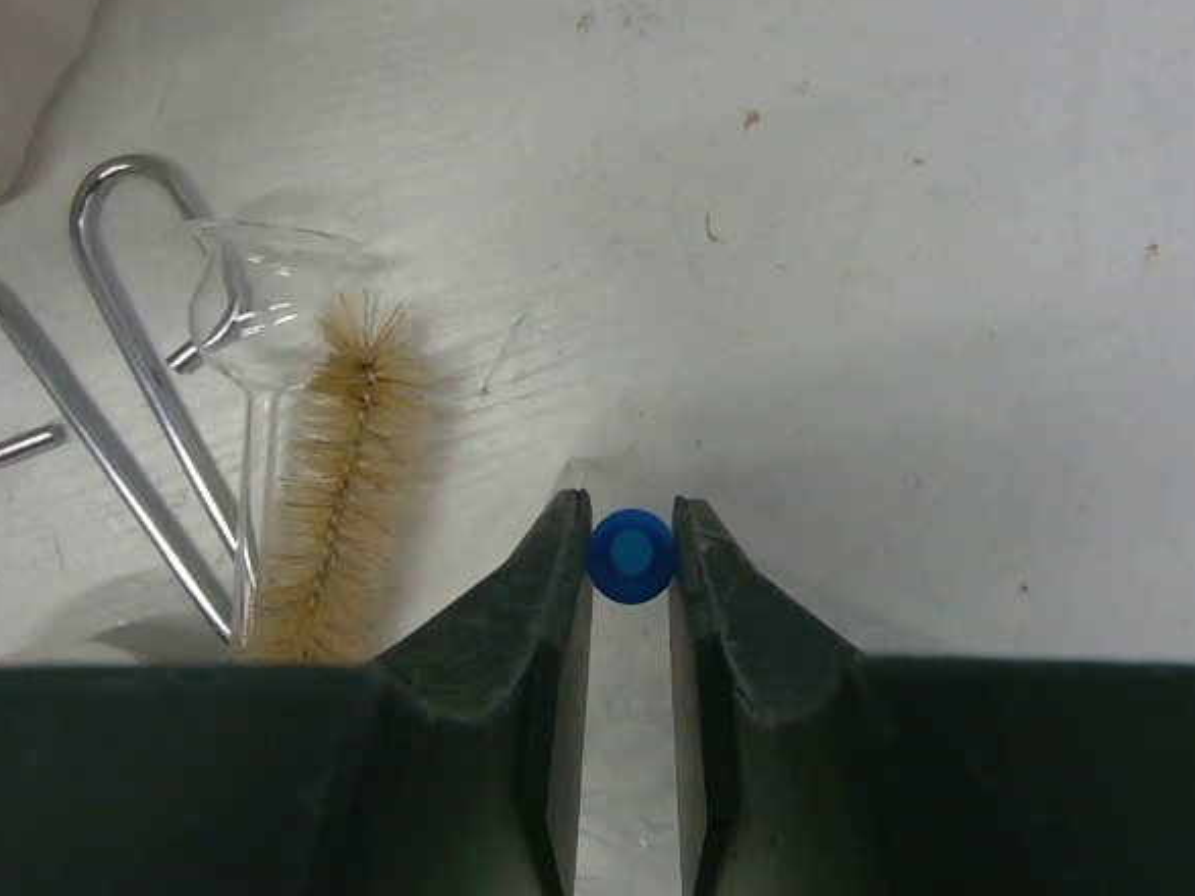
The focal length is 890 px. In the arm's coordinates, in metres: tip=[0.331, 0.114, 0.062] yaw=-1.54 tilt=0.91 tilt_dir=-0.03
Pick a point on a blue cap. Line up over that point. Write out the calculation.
Blue cap: at (634, 548)
Where the gripper would land: (631, 514)
Gap right in the image ~ -0.001 m
Gap up in the image ~ -0.003 m
Image right, in the arm's axes = (cos(yaw), sin(yaw)) = (cos(-1.54), sin(-1.54)) = (0.031, -1.000)
Image up, in the arm's axes = (-sin(yaw), cos(yaw)) = (1.000, 0.031)
Move = gap right * image right + gap up * image up = -0.001 * (0.031, -1.000) + (-0.003) * (1.000, 0.031) = (-0.003, 0.001) m
Goal = tip + move = (0.331, 0.114) + (-0.003, 0.001) = (0.328, 0.115) m
Length of the move = sqrt((-0.003)**2 + 0.001**2) = 0.003 m
Lined up before the move (within 0.02 m)? 0.003 < 0.02, so yes
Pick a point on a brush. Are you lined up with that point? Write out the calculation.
Brush: at (359, 428)
Where the gripper would land: (631, 514)
Gap right in the image ~ -0.057 m
Gap up in the image ~ 0.015 m
Image right, in the arm's axes = (cos(yaw), sin(yaw)) = (cos(-1.54), sin(-1.54)) = (0.031, -1.000)
Image up, in the arm's axes = (-sin(yaw), cos(yaw)) = (1.000, 0.031)
Move = gap right * image right + gap up * image up = -0.057 * (0.031, -1.000) + 0.015 * (1.000, 0.031) = (0.013, 0.057) m
Goal = tip + move = (0.331, 0.114) + (0.013, 0.057) = (0.344, 0.171) m
Length of the move = sqrt(0.013**2 + 0.057**2) = 0.058 m
Lined up (within 0.02 m)? 0.058 >= 0.02, so no
